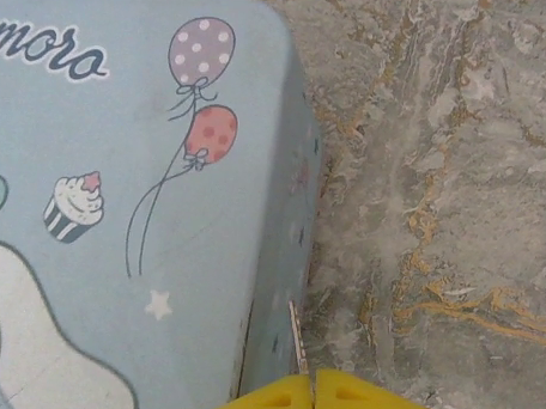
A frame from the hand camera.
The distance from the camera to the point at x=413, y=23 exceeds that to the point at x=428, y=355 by three centimetres.
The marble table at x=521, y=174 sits seventeen centimetres from the camera.
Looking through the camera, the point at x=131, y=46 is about twelve centimetres away.
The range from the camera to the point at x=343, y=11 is nineteen centimetres.
